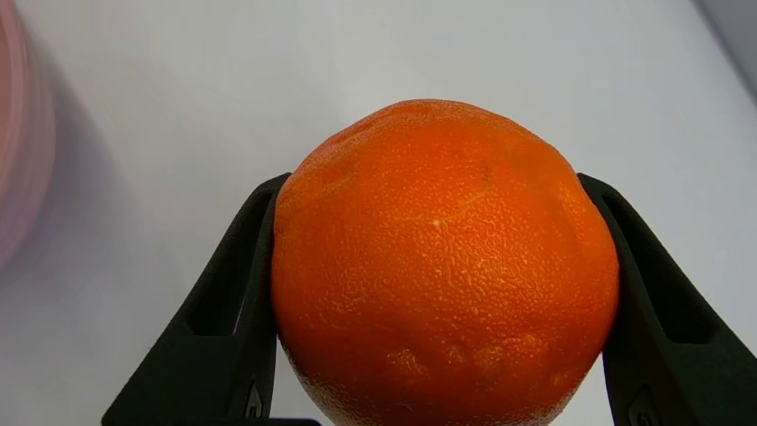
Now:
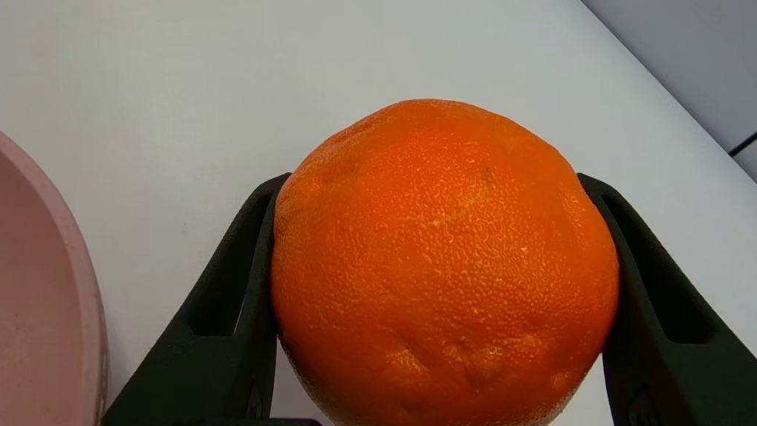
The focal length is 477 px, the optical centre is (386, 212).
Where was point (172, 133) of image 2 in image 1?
out of view
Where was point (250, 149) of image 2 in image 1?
out of view
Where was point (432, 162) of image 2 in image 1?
moved
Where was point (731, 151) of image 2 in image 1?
out of view
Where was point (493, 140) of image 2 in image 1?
on the gripper
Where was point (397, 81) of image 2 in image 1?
out of view
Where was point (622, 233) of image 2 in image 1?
on the gripper
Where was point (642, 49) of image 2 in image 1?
out of view
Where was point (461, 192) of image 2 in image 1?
moved
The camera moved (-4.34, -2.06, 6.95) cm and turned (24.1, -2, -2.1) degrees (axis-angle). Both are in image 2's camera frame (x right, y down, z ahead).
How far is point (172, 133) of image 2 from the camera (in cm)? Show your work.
Same point in image 1: out of view, so can't triangulate
Estimated depth ≈ 19.6 cm
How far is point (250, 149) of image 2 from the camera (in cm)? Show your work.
Same point in image 1: out of view, so can't triangulate
Estimated depth ≈ 20.1 cm
